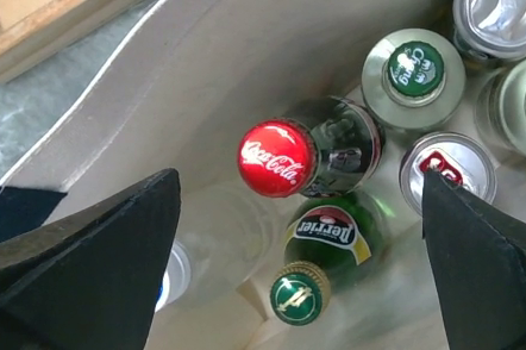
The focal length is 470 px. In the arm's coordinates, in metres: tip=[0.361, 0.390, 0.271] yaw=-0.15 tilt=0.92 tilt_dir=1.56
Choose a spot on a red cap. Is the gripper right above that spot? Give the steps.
Red cap: at (277, 158)
Spot straight below the gripper: (304, 177)
Gap right in the picture ≈ -0.009 m
Gap up in the picture ≈ 0.007 m
Picture right, in the arm's axes = (cos(yaw), sin(yaw)) = (cos(-0.15), sin(-0.15)) = (0.989, -0.149)
Picture up, in the arm's axes = (-sin(yaw), cos(yaw)) = (0.149, 0.989)
Move = gap right * picture right + gap up * picture up = -0.009 * (0.989, -0.149) + 0.007 * (0.149, 0.989) = (-0.008, 0.008) m
Goal = tip + move = (0.361, 0.390) + (-0.008, 0.008) = (0.353, 0.398) m
Distance to move = sqrt((-0.008)^2 + 0.008^2) = 0.011 m
Lined up (within 0.02 m)? 0.011 < 0.02, so yes
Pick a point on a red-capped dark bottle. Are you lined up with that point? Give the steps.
Red-capped dark bottle: at (320, 124)
Spot straight below the gripper: (304, 177)
Gap right in the picture ≈ -0.005 m (as if seen from straight overhead; perspective puts the point's pixel right of the landing spot)
Gap up in the picture ≈ 0.019 m
Picture right, in the arm's axes = (cos(yaw), sin(yaw)) = (cos(-0.15), sin(-0.15)) = (0.989, -0.149)
Picture up, in the arm's axes = (-sin(yaw), cos(yaw)) = (0.149, 0.989)
Move = gap right * picture right + gap up * picture up = -0.005 * (0.989, -0.149) + 0.019 * (0.149, 0.989) = (-0.002, 0.020) m
Goal = tip + move = (0.361, 0.390) + (-0.002, 0.020) = (0.359, 0.410) m
Distance to move = sqrt((-0.002)^2 + 0.020^2) = 0.02010 m
Lined up (within 0.02 m)? 0.02010 >= 0.02, so no
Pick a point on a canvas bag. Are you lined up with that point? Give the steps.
Canvas bag: at (275, 19)
Spot straight below the gripper: (304, 177)
Gap right in the picture ≈ -0.024 m
Gap up in the picture ≈ 0.068 m
Picture right, in the arm's axes = (cos(yaw), sin(yaw)) = (cos(-0.15), sin(-0.15)) = (0.989, -0.149)
Picture up, in the arm's axes = (-sin(yaw), cos(yaw)) = (0.149, 0.989)
Move = gap right * picture right + gap up * picture up = -0.024 * (0.989, -0.149) + 0.068 * (0.149, 0.989) = (-0.014, 0.071) m
Goal = tip + move = (0.361, 0.390) + (-0.014, 0.071) = (0.347, 0.461) m
Distance to move = sqrt((-0.014)^2 + 0.071^2) = 0.072 m
Lined up (within 0.02 m)? 0.072 >= 0.02, so no
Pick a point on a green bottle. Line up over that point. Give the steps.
Green bottle: at (336, 233)
Spot straight below the gripper: (304, 177)
Gap right in the picture ≈ -0.007 m (as if seen from straight overhead; perspective puts the point's pixel right of the landing spot)
Gap up in the picture ≈ -0.042 m
Picture right, in the arm's axes = (cos(yaw), sin(yaw)) = (cos(-0.15), sin(-0.15)) = (0.989, -0.149)
Picture up, in the arm's axes = (-sin(yaw), cos(yaw)) = (0.149, 0.989)
Move = gap right * picture right + gap up * picture up = -0.007 * (0.989, -0.149) + (-0.042) * (0.149, 0.989) = (-0.013, -0.040) m
Goal = tip + move = (0.361, 0.390) + (-0.013, -0.040) = (0.348, 0.350) m
Distance to move = sqrt((-0.013)^2 + (-0.040)^2) = 0.042 m
Lined up already (within 0.02 m)? 0.042 >= 0.02, so no
